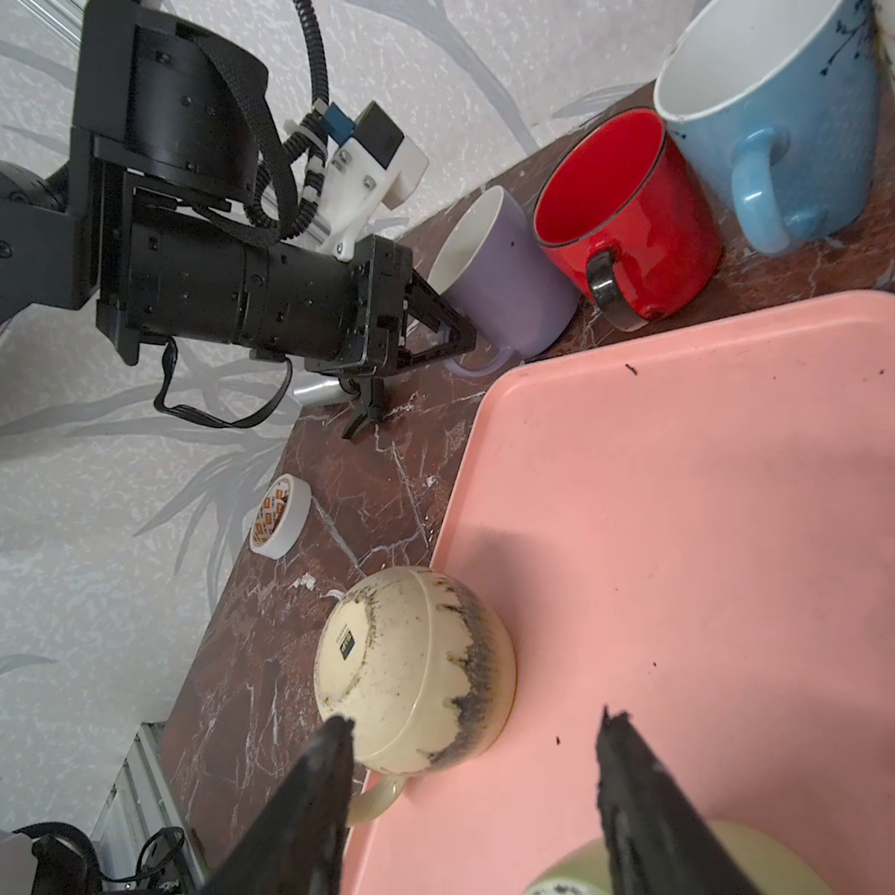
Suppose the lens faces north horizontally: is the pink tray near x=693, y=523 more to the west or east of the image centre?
East
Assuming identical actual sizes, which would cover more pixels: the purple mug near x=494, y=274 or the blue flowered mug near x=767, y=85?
The blue flowered mug
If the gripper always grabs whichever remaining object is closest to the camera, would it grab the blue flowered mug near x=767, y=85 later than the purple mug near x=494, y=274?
No
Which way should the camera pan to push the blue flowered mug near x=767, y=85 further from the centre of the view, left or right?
Left
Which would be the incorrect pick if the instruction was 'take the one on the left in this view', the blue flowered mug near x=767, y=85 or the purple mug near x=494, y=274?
The blue flowered mug
